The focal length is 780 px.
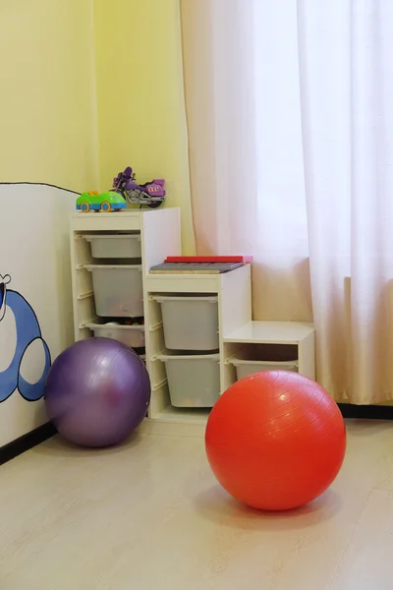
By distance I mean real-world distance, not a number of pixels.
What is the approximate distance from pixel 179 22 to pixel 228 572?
2.57 meters

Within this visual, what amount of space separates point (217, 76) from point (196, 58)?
13 cm

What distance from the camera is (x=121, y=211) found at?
348cm

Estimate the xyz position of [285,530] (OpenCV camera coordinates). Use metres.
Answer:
(0.28, 0.73, 2.41)

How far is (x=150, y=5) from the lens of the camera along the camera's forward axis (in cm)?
374

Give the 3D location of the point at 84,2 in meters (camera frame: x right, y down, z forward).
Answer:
(-0.55, -1.42, 3.79)

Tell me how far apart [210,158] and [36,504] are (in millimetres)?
1772

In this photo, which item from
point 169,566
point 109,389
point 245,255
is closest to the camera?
point 169,566

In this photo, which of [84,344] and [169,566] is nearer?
[169,566]

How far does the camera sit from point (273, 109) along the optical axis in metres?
3.53

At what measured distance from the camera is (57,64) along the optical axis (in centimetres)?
352

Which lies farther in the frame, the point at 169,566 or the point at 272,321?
the point at 272,321

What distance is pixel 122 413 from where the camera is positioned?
10.3 feet

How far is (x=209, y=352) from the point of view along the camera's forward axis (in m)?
3.60

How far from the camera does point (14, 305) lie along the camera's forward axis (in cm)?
320

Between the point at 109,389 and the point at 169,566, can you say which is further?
the point at 109,389

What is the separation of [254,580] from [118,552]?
43cm

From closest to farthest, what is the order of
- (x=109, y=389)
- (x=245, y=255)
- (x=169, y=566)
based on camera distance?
(x=169, y=566) → (x=109, y=389) → (x=245, y=255)

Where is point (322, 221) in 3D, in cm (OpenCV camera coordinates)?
(55, -32, 342)

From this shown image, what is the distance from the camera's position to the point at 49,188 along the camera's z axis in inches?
136

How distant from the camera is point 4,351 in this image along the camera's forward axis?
3.13 metres

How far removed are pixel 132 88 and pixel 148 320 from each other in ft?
3.86

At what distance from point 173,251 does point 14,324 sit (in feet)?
2.93
